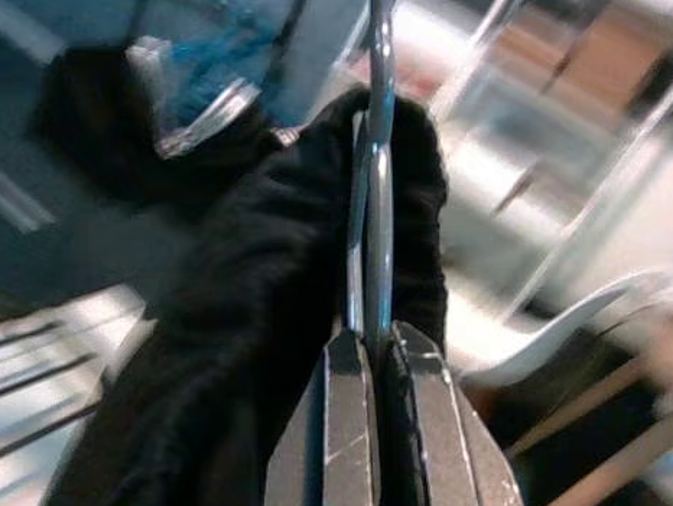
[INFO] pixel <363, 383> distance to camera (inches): 3.2
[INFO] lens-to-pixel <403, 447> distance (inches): 2.9
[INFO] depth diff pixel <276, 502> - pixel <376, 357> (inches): -1.1
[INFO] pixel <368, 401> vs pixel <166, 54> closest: pixel <368, 401>
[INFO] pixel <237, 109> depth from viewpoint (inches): 31.3
